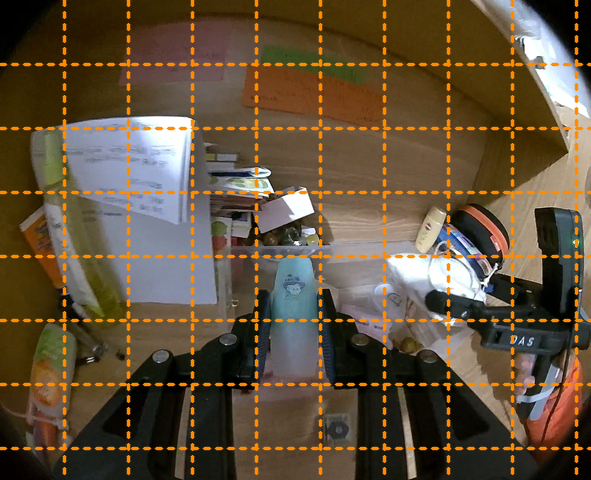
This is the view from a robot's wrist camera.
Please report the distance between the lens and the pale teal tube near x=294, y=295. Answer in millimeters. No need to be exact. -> 117
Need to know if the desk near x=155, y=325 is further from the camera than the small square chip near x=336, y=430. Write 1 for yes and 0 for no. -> 1
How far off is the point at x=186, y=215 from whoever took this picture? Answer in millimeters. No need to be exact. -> 136
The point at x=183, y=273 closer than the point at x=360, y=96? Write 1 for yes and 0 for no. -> 1
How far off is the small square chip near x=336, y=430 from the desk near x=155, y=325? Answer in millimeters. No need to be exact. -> 216
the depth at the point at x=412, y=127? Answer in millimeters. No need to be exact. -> 313
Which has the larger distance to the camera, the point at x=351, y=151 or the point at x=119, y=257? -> point at x=351, y=151
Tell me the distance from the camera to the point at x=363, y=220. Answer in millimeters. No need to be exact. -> 397
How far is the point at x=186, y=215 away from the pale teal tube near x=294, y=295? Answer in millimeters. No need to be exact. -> 86
